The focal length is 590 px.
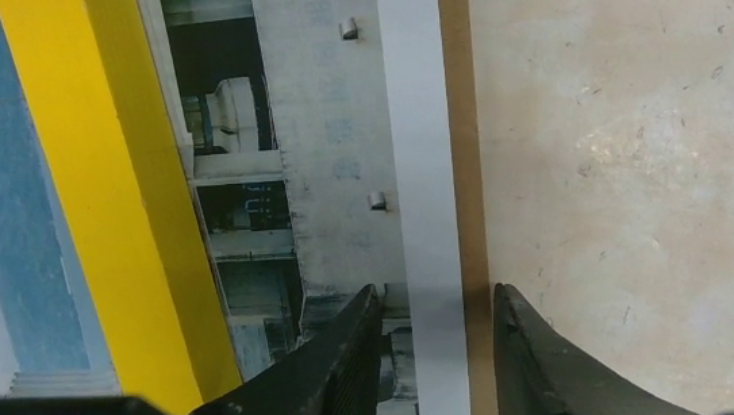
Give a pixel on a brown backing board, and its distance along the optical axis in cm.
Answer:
(453, 103), 14.0 cm

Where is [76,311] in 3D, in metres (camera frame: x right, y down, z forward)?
(-0.079, 0.029, 0.170)

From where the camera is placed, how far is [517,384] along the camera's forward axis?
0.323 feet

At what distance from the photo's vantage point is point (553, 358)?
9.6cm

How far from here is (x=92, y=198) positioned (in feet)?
0.456

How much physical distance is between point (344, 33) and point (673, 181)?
8.7 centimetres

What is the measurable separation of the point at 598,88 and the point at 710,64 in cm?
2.6

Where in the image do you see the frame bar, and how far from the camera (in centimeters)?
(87, 143), 13.6 centimeters

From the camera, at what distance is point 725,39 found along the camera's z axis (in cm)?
12.6

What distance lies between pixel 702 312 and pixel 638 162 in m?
0.043

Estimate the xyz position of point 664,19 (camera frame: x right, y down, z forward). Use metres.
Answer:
(0.069, -0.043, 0.128)

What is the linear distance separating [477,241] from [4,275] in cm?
13.0

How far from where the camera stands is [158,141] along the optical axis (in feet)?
0.478

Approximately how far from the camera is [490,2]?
0.135m

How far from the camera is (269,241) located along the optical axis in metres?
0.155

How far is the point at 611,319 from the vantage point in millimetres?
146

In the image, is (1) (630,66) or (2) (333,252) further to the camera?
(2) (333,252)

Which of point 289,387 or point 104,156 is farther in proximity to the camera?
point 104,156

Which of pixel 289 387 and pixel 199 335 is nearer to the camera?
pixel 289 387
